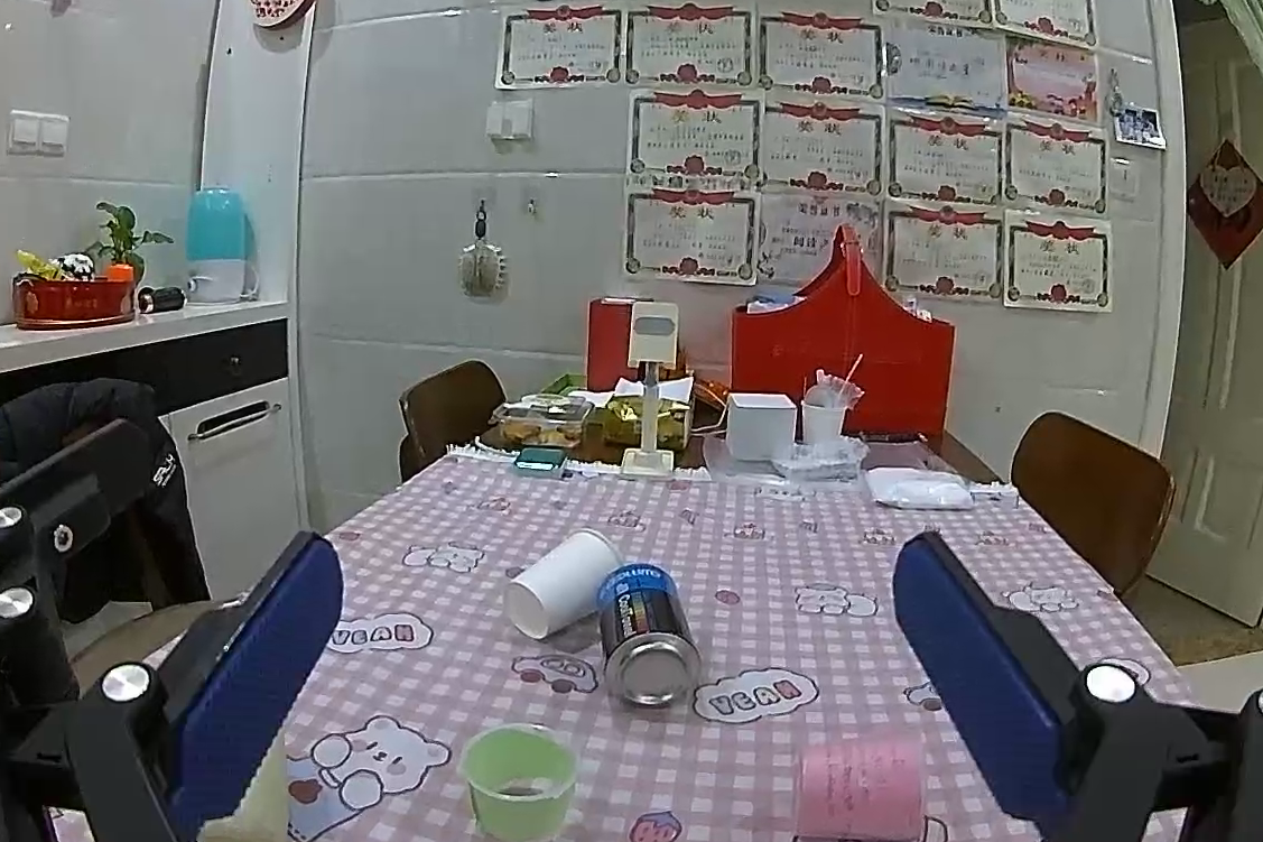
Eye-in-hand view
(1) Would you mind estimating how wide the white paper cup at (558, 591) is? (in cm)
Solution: Approx. 5.8 centimeters.
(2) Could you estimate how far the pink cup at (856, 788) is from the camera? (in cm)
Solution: Approx. 28.6 centimeters.
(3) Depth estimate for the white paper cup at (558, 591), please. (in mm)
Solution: Approx. 516 millimeters.
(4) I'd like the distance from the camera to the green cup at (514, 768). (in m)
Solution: Approx. 0.342 meters.
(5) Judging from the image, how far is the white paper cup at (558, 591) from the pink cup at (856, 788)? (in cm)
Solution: Approx. 28.7 centimeters.
